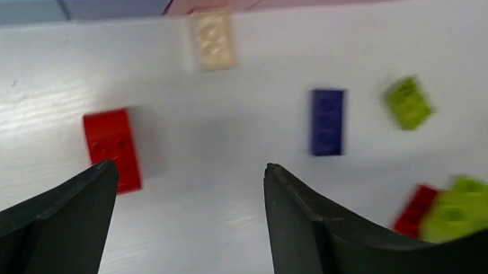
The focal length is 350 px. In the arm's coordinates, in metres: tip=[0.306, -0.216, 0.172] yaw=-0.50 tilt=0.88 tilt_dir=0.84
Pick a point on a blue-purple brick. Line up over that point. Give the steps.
Blue-purple brick: at (327, 136)
Going straight down, the gripper lands at: (143, 143)
Error right in the image ≈ 0.173 m
Error up in the image ≈ 0.006 m
Image right, in the arm's axes = (cos(yaw), sin(yaw)) = (cos(-0.50), sin(-0.50)) = (0.878, -0.479)
Image up, in the arm's axes = (-sin(yaw), cos(yaw)) = (0.479, 0.878)
Move = error right × image right + error up × image up = 0.173 × (0.878, -0.479) + 0.006 × (0.479, 0.878) = (0.155, -0.078) m
Target = tip + move = (0.306, -0.216) + (0.155, -0.078) = (0.461, -0.294) m
Distance to move = √(0.155² + (-0.078)²) = 0.174 m
Lined up to begin with (within 0.02 m)? 0.174 ≥ 0.02, so no
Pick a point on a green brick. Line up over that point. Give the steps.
Green brick: at (411, 109)
Going straight down, the gripper lands at: (143, 143)
Error right in the image ≈ 0.260 m
Error up in the image ≈ 0.034 m
Image right, in the arm's axes = (cos(yaw), sin(yaw)) = (cos(-0.50), sin(-0.50)) = (0.878, -0.479)
Image up, in the arm's axes = (-sin(yaw), cos(yaw)) = (0.479, 0.878)
Move = error right × image right + error up × image up = 0.260 × (0.878, -0.479) + 0.034 × (0.479, 0.878) = (0.245, -0.095) m
Target = tip + move = (0.306, -0.216) + (0.245, -0.095) = (0.551, -0.311) m
Distance to move = √(0.245² + (-0.095)²) = 0.263 m
Lined up to begin with (within 0.02 m)? 0.263 ≥ 0.02, so no
